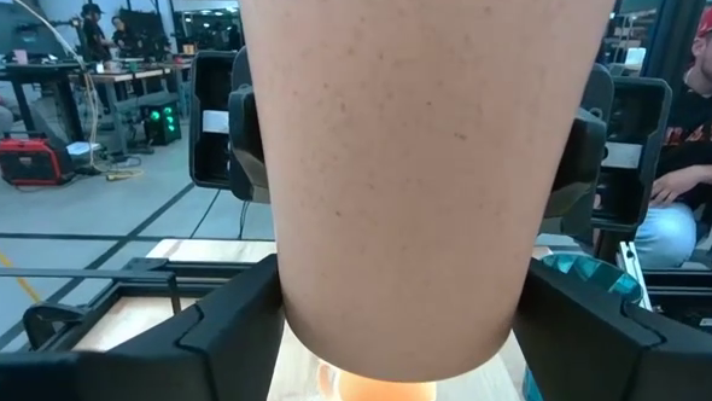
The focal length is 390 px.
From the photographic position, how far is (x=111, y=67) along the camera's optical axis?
4.234 meters

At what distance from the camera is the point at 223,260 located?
2.182 ft

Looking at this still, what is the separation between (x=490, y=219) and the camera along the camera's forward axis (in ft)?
0.213

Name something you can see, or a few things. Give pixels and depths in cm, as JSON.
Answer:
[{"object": "person", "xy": [696, 117], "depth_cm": 122.2}]

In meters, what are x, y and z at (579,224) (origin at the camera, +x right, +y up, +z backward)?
(0.078, -0.008, -0.134)

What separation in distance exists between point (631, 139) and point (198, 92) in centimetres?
17.0

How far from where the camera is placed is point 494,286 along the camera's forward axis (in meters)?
0.074

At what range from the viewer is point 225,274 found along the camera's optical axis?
2.027ft

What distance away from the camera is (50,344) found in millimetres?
465

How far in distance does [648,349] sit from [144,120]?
17.315 feet

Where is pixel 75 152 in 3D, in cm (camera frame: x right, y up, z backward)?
(-254.5, 43.2, -355.4)

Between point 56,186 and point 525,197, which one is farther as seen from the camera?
point 56,186

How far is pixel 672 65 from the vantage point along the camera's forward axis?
44.5cm

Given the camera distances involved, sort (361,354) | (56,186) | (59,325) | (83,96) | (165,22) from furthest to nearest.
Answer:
(165,22), (83,96), (56,186), (59,325), (361,354)

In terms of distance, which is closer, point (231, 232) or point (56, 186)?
point (231, 232)

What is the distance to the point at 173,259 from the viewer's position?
67.0 cm

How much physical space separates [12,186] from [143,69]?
1781 mm

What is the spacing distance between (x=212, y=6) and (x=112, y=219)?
118.99 inches
